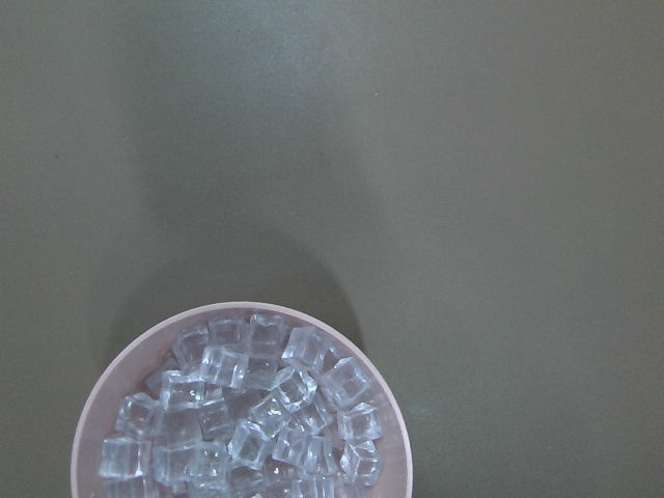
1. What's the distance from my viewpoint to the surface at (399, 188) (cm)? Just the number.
38.1
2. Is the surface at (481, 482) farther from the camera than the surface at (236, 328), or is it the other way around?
surface at (481, 482)
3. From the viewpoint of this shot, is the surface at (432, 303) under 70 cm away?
Yes.
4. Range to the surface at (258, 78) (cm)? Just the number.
38.3
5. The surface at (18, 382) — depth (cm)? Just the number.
37.5
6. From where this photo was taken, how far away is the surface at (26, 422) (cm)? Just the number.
37.4
